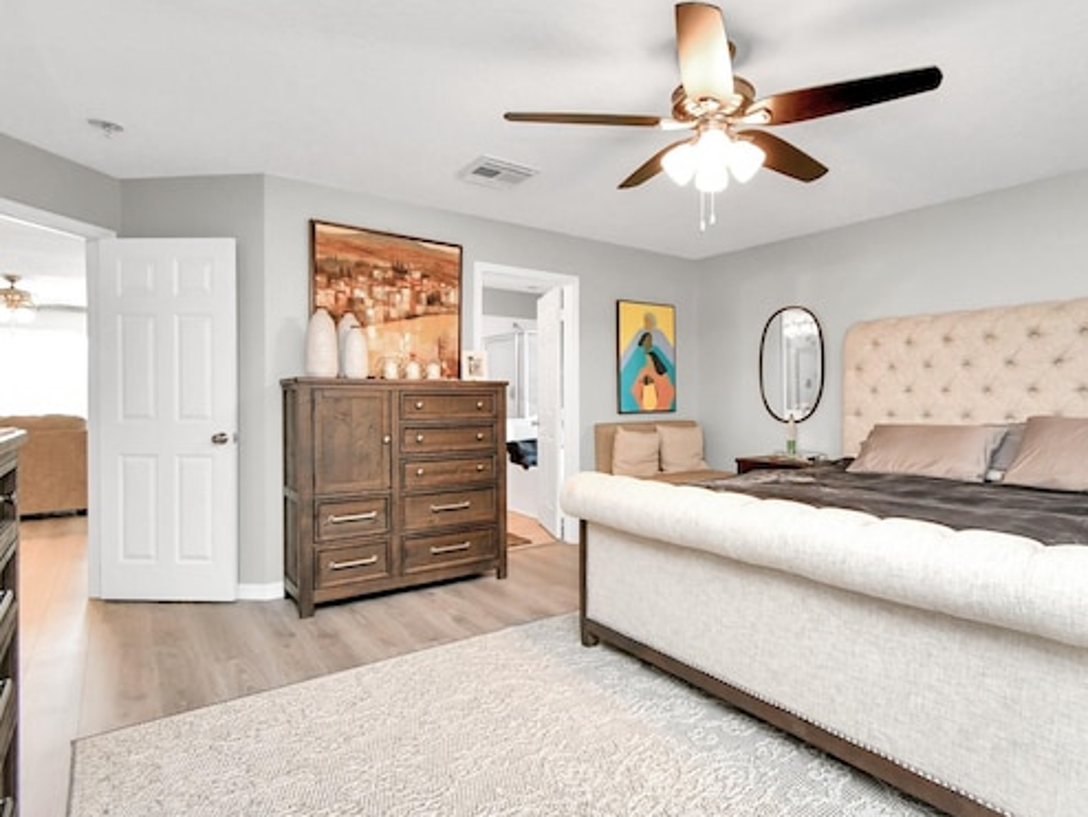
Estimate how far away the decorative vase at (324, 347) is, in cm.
353.3
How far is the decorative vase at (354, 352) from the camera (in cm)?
362.9
